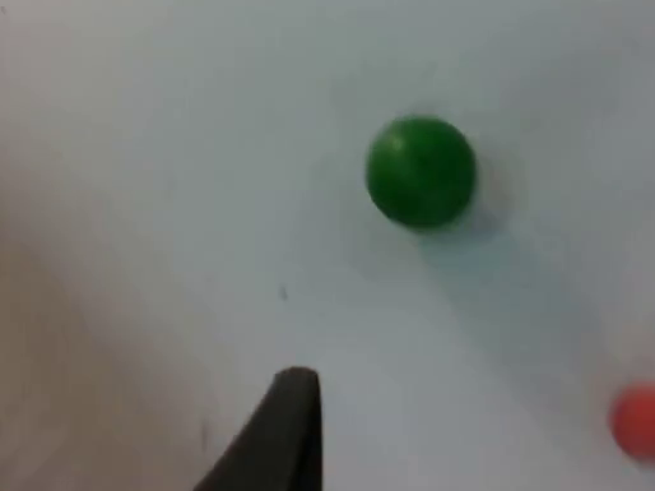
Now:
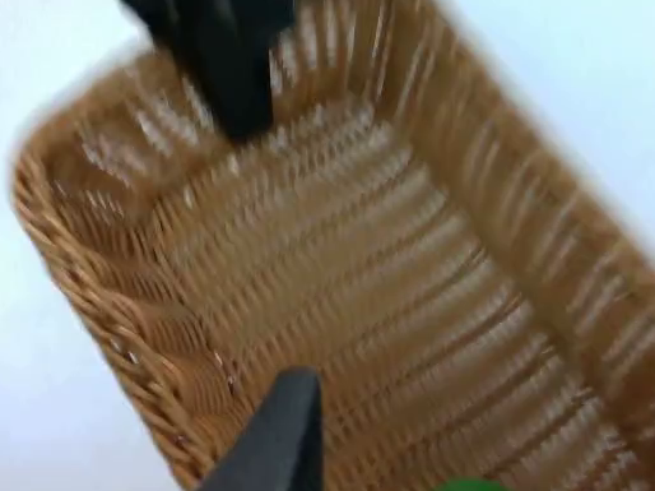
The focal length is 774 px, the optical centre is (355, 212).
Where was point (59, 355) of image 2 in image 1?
out of view
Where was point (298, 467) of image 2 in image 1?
on the gripper
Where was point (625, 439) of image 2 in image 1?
out of view
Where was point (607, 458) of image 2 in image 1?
out of view
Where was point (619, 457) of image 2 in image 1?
out of view
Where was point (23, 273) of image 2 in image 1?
out of view
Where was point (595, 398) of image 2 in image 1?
out of view
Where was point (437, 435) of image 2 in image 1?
out of view
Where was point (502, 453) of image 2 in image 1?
out of view
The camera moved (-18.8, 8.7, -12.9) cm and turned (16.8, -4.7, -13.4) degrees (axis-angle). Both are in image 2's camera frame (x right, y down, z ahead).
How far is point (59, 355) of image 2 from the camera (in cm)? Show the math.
Same point in image 1: out of view, so can't triangulate
Depth by eye ~ 40.0 cm
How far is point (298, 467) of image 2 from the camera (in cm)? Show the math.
Same point in image 1: it moves with the camera, so can't triangulate
Depth by eye ~ 8.8 cm
